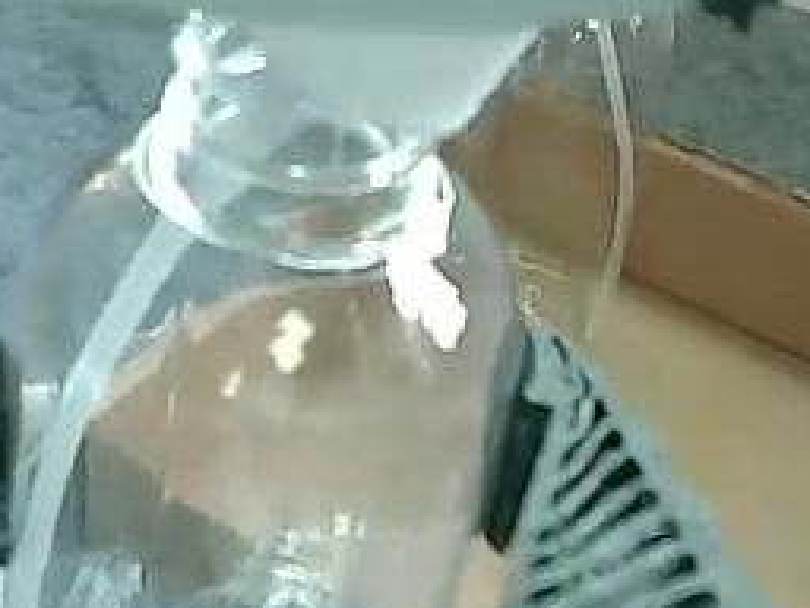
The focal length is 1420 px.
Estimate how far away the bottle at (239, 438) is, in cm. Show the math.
Actual size ≈ 3.7 cm
Opposite edges: (26, 432), (488, 447)
Size in pixels = sqrt((488 - 26)^2 + (447 - 432)^2) = 462 px
Distance = focal length * actual size / size in pixels = 1420 * 3.7 / 462 = 11.4 cm
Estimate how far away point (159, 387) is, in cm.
11.1
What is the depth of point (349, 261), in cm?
10.8
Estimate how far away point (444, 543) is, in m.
0.119
